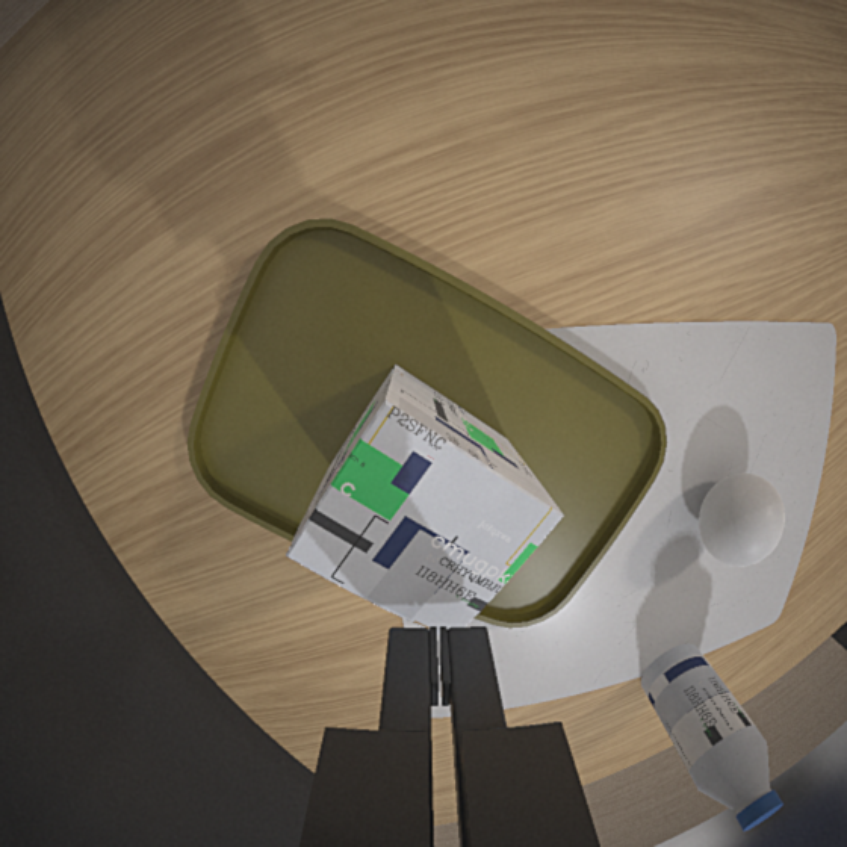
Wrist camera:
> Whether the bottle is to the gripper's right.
yes
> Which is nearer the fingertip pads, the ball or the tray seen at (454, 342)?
the tray
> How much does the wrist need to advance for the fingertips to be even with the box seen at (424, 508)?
0.9 centimeters
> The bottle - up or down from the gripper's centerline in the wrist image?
down
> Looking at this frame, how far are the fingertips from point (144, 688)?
37.6 centimeters
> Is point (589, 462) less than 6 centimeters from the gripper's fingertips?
no
